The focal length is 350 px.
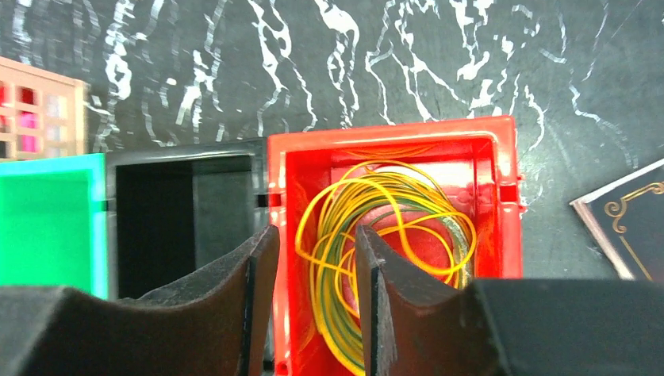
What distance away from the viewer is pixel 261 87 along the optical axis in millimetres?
277

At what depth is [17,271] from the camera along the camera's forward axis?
26.7cm

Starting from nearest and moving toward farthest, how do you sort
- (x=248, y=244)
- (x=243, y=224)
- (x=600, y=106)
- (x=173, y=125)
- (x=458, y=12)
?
(x=248, y=244)
(x=600, y=106)
(x=458, y=12)
(x=243, y=224)
(x=173, y=125)

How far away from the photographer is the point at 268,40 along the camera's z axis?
27.6cm

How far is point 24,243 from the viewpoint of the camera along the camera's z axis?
0.271 metres

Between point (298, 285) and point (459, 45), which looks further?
point (459, 45)

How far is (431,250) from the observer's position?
0.230 metres

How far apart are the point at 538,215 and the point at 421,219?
0.241 ft

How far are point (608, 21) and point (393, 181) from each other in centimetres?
16.0

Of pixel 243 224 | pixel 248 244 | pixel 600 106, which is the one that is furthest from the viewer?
pixel 243 224

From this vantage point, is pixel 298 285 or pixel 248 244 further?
pixel 298 285

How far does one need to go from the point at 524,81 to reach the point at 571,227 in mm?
96

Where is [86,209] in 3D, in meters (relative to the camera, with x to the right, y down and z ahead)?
(-0.232, 0.020, 0.321)

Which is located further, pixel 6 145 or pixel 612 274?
pixel 6 145

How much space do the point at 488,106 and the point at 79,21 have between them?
390 mm

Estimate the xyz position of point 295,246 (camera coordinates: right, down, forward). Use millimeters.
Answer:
(-20, 32, 187)

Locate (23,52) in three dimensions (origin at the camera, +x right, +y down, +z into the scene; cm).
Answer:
(-33.0, -14.4, 36.6)

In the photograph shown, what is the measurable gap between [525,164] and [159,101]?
30.0 cm

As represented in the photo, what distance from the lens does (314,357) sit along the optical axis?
0.204 m

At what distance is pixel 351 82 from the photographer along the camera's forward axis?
10.01 inches

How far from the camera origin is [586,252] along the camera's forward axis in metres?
0.206

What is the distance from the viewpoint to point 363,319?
0.395 feet

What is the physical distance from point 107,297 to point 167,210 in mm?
70
